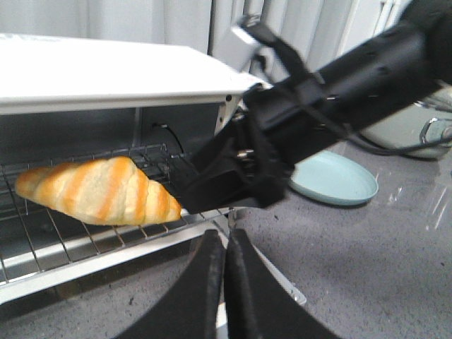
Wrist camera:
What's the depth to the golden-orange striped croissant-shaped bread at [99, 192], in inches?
12.4 in.
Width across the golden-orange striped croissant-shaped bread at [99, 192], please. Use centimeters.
6.3 cm.
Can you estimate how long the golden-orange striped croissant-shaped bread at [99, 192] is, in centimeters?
13.8 cm.
